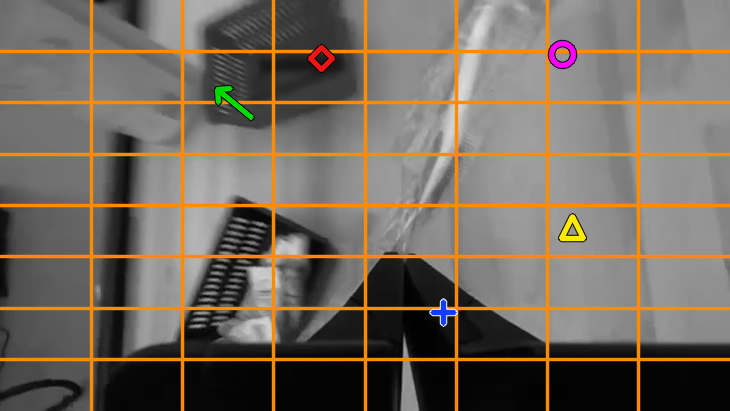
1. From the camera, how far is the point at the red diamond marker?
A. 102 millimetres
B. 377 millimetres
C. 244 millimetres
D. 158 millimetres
B. 377 millimetres
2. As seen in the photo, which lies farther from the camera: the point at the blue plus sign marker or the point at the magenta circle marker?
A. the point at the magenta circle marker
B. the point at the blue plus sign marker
A. the point at the magenta circle marker
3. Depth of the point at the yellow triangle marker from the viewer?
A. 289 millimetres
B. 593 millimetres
A. 289 millimetres
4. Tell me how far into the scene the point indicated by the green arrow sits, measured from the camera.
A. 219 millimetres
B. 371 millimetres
B. 371 millimetres
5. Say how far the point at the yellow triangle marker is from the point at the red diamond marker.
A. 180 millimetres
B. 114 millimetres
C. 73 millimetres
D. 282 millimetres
D. 282 millimetres
